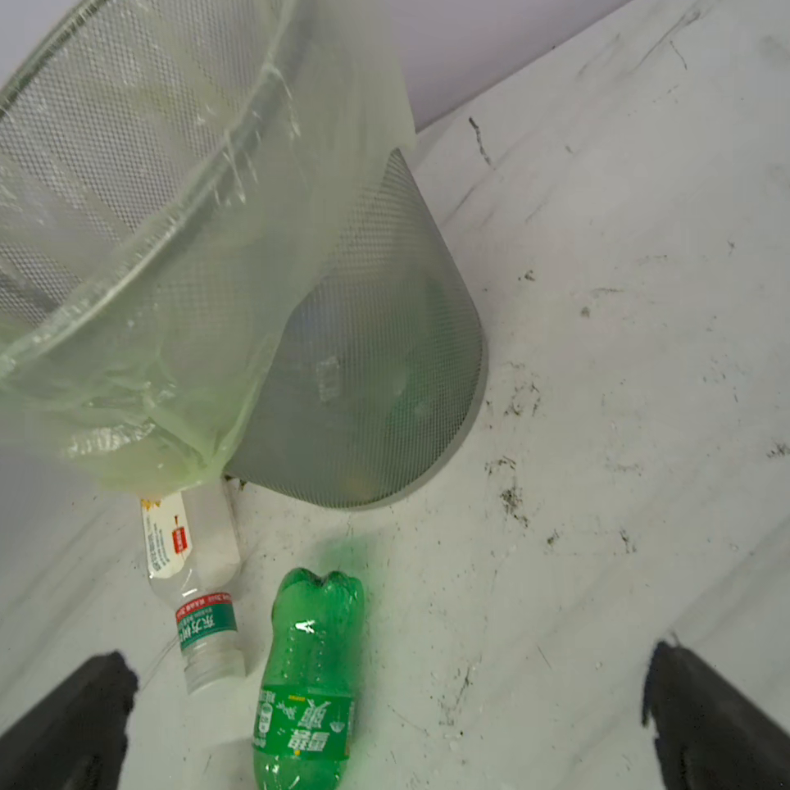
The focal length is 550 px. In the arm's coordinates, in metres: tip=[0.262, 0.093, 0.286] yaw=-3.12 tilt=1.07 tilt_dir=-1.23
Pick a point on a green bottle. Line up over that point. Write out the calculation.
Green bottle: pixel (318, 610)
Spot straight below the gripper: (634, 705)
Gap right in the picture ≈ -0.173 m
Gap up in the picture ≈ 0.049 m
Picture right, in the arm's axes = (cos(yaw), sin(yaw)) = (cos(-3.12), sin(-3.12)) = (-1.000, -0.022)
Picture up, in the arm's axes = (-sin(yaw), cos(yaw)) = (0.022, -1.000)
Move = gap right · picture right + gap up · picture up = -0.173 · (-1.000, -0.022) + 0.049 · (0.022, -1.000) = (0.174, -0.045) m
Target = tip + move = (0.262, 0.093) + (0.174, -0.045) = (0.436, 0.048) m
Distance to move = √(0.174² + (-0.045)²) = 0.180 m
Lined up already (within 0.02 m)? 0.180 ≥ 0.02, so no
